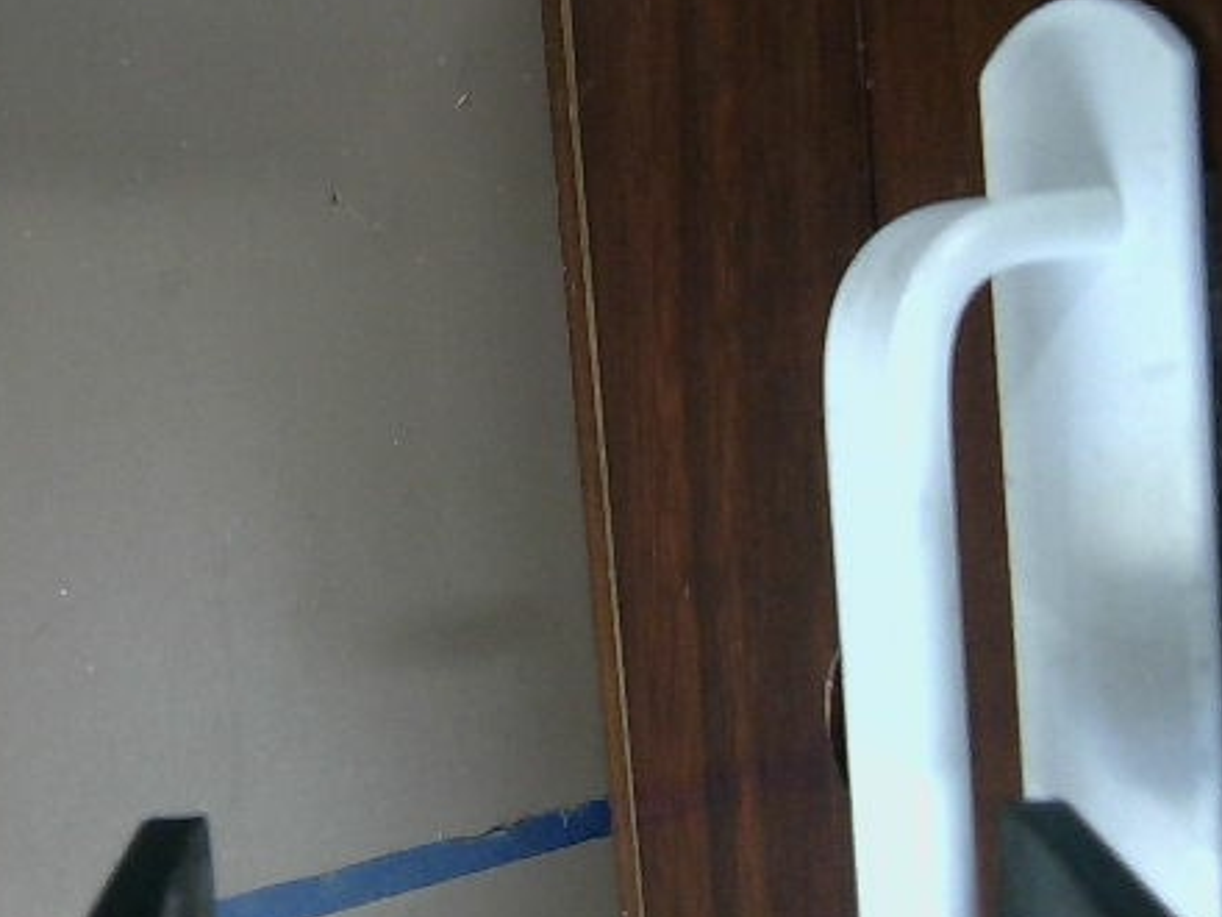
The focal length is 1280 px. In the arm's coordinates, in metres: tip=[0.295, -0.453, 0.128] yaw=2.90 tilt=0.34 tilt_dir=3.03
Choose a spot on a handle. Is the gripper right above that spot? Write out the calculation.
Handle: at (1087, 90)
Going straight down, the gripper lands at: (359, 597)
Gap right in the picture ~ 0.045 m
Gap up in the picture ~ 0.088 m
Picture right, in the arm's axes = (cos(yaw), sin(yaw)) = (cos(2.90), sin(2.90)) = (-0.971, 0.239)
Picture up, in the arm's axes = (-sin(yaw), cos(yaw)) = (-0.239, -0.971)
Move = gap right * picture right + gap up * picture up = 0.045 * (-0.971, 0.239) + 0.088 * (-0.239, -0.971) = (-0.065, -0.075) m
New position = tip + move = (0.295, -0.453) + (-0.065, -0.075) = (0.230, -0.528) m
Length of the move = sqrt((-0.065)**2 + (-0.075)**2) = 0.099 m
Lined up (within 0.02 m)? 0.099 >= 0.02, so no
